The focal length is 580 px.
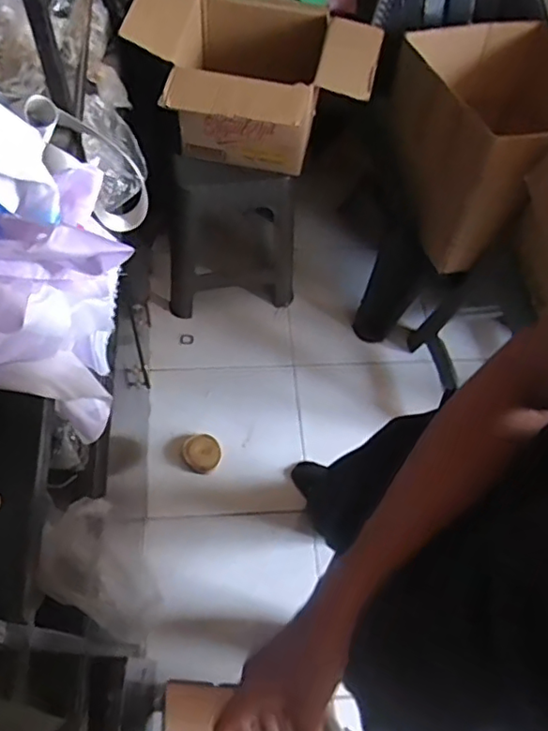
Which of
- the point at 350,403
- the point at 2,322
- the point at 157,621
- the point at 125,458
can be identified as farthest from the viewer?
the point at 350,403

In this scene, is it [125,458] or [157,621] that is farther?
[125,458]

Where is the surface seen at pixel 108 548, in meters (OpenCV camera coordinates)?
(-0.368, 0.408, 1.275)

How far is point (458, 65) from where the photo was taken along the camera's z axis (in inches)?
51.63

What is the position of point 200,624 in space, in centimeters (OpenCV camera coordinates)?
(-16.0, 56.1, 125.2)

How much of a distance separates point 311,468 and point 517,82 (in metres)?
0.983

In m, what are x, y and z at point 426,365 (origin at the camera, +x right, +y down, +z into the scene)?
(0.403, -0.001, 1.571)

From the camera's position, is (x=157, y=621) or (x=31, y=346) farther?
(x=157, y=621)

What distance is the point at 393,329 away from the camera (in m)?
1.703

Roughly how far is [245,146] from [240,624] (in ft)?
3.356

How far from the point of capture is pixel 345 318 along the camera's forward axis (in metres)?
1.650

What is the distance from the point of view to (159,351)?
1545 mm

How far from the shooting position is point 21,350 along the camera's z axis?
0.485 m

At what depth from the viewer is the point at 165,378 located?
1506 mm

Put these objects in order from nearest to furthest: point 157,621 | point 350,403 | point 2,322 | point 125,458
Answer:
point 2,322, point 157,621, point 125,458, point 350,403

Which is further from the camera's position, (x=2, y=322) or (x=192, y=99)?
(x=192, y=99)

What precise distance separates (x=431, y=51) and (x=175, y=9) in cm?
55.5

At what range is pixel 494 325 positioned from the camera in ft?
5.205

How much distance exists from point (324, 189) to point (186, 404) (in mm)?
869

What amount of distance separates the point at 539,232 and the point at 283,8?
66.9 cm

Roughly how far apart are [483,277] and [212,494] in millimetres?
844

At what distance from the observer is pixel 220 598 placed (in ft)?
4.241

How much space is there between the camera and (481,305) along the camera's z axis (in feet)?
5.015
